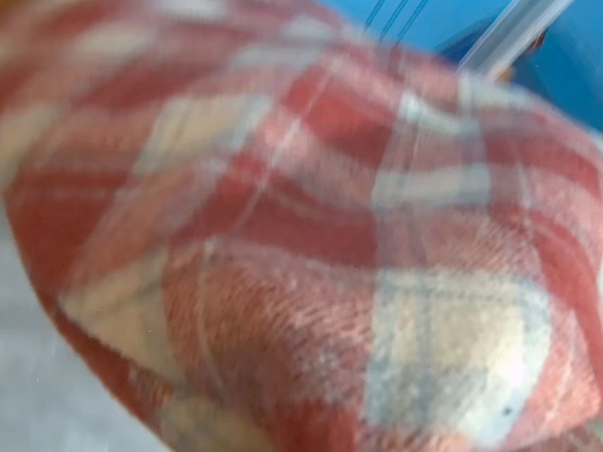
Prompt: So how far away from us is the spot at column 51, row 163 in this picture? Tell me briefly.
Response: It's roughly 0.191 meters from the lens.

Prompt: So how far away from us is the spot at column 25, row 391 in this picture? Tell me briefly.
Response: It's roughly 0.337 meters from the lens.

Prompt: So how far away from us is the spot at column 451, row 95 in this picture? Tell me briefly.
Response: It's roughly 0.239 meters from the lens.

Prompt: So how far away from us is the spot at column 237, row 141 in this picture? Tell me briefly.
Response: It's roughly 0.188 meters from the lens.

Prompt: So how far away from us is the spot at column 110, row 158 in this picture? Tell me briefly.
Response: It's roughly 0.187 meters from the lens.

